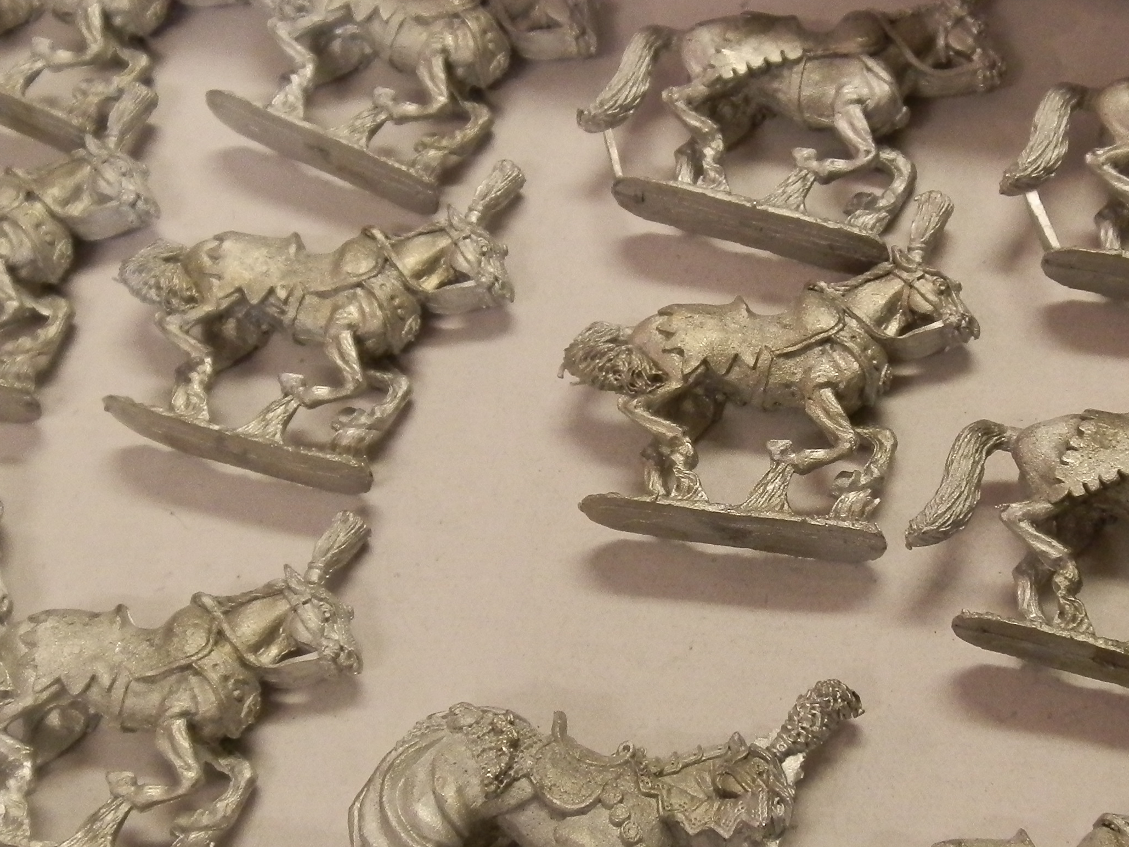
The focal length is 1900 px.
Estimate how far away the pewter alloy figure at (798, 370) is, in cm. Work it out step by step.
Edge pixels: (576, 338), (973, 338)
True size ≈ 4.7 cm
Apparent size = 973 - 576 = 397 px
Depth = focal length * true size / apparent size = 1900 * 4.7 / 397 = 22.5 cm
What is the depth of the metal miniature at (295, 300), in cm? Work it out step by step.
Edge pixels: (105, 398), (506, 303)
True size ≈ 5.1 cm
Apparent size = sqrt((506 - 105)^2 + (398 - 303)^2) = 412 px
Depth = focal length * true size / apparent size = 1900 * 5.1 / 412 = 23.5 cm
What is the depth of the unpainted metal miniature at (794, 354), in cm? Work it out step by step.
Edge pixels: (575, 338), (973, 338)
True size ≈ 4.7 cm
Apparent size = 973 - 575 = 398 px
Depth = focal length * true size / apparent size = 1900 * 4.7 / 398 = 22.4 cm
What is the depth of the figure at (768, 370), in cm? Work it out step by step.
Edge pixels: (573, 339), (972, 339)
True size ≈ 4.7 cm
Apparent size = 972 - 573 = 399 px
Depth = focal length * true size / apparent size = 1900 * 4.7 / 399 = 22.4 cm
